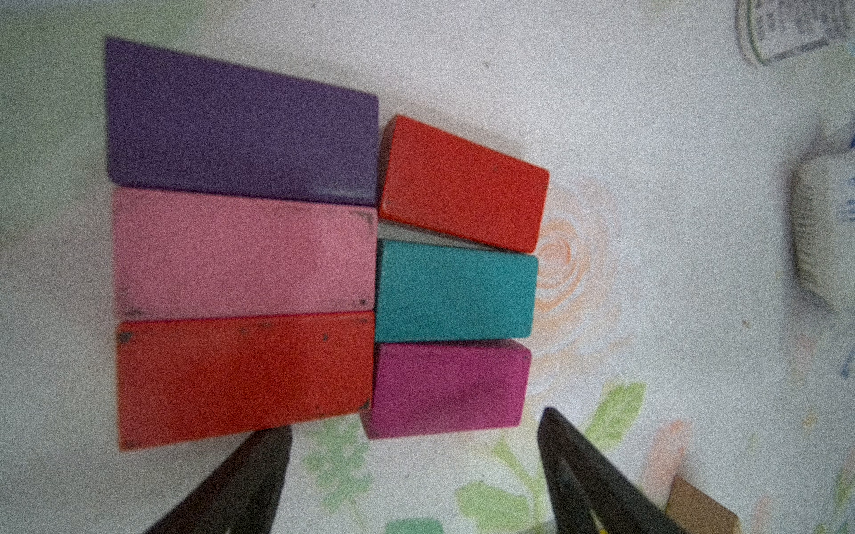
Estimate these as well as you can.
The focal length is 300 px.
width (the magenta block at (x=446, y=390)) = 30 mm
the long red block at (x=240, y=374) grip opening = 28 mm
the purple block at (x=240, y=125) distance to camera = 72 mm
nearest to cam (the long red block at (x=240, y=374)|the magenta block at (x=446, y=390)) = the long red block
